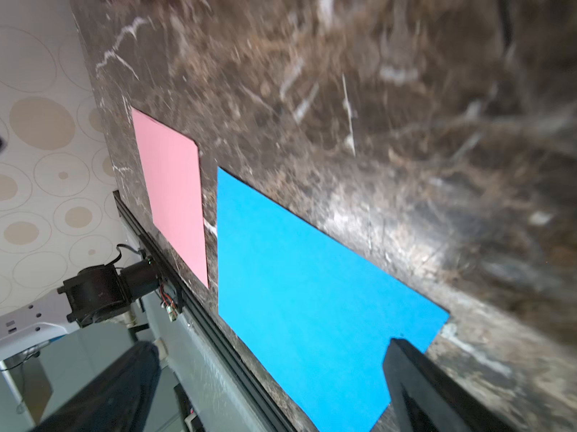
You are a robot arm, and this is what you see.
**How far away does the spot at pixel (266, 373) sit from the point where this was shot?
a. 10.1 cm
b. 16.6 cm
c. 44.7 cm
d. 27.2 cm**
d

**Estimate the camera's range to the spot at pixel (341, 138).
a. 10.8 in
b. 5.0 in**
b

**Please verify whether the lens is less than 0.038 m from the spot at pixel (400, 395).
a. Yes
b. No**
b

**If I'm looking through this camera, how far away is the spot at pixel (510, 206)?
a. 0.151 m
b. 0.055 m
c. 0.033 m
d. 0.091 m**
d

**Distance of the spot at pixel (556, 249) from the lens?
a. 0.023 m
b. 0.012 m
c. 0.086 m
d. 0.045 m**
c

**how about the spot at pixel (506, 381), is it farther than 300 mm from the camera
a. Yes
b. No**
b

